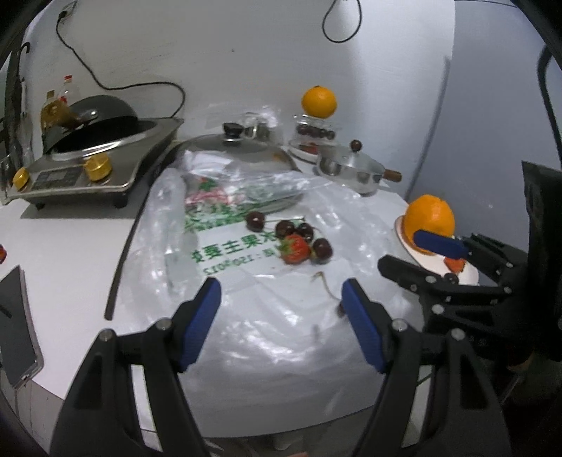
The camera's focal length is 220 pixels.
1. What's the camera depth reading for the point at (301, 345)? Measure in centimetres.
Somewhere near 16.9 centimeters.
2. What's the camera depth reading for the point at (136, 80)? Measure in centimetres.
Somewhere near 44.4 centimeters.
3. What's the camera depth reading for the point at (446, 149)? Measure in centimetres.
Somewhere near 47.4 centimeters.
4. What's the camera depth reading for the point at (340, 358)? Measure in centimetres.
Somewhere near 16.2 centimeters.
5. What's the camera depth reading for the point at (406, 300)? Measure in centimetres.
Somewhere near 23.1 centimeters.
